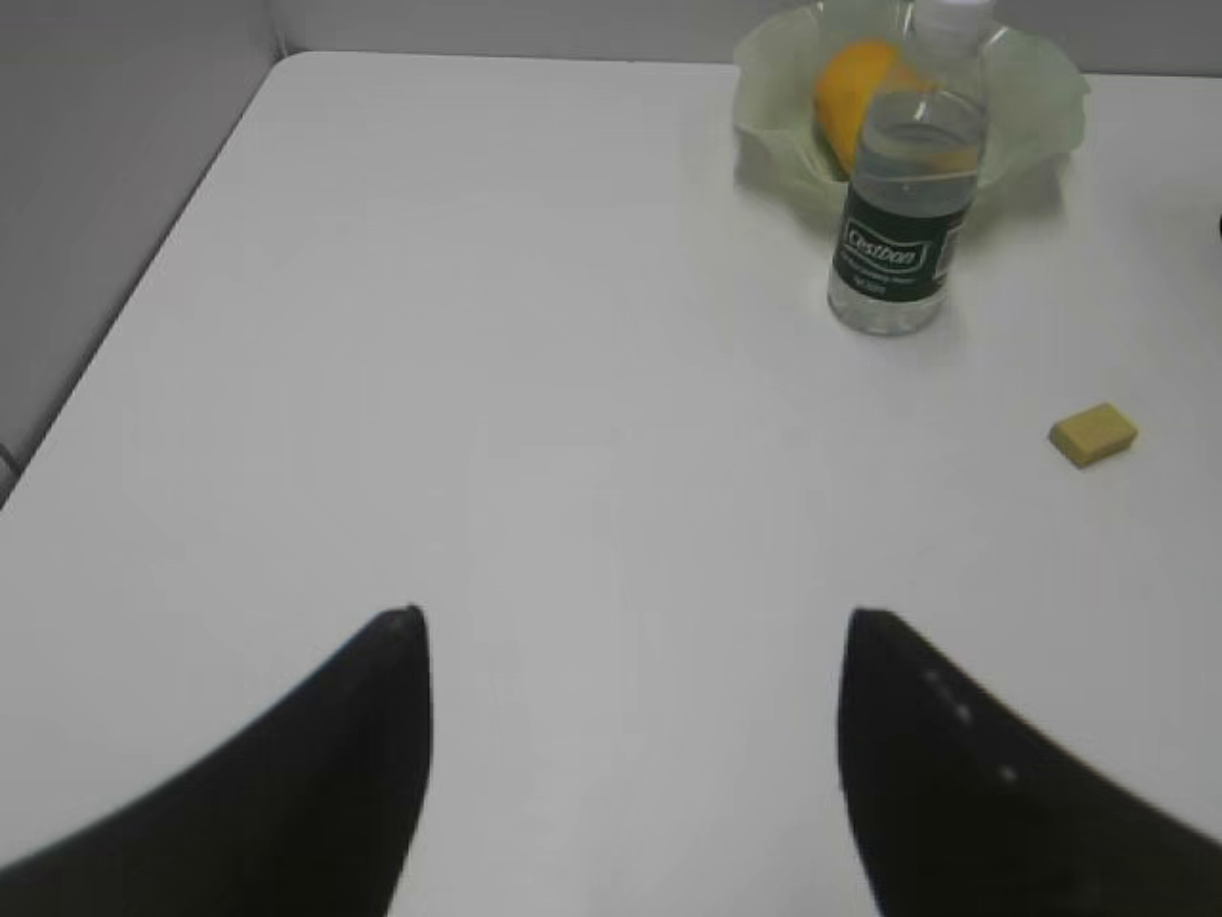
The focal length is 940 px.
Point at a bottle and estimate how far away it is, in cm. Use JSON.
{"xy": [927, 119], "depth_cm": 41.4}
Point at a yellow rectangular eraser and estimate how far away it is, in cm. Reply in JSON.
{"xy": [1100, 430], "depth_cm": 43.4}
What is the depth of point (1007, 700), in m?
0.360
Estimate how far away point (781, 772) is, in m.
0.343
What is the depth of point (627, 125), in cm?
63.1
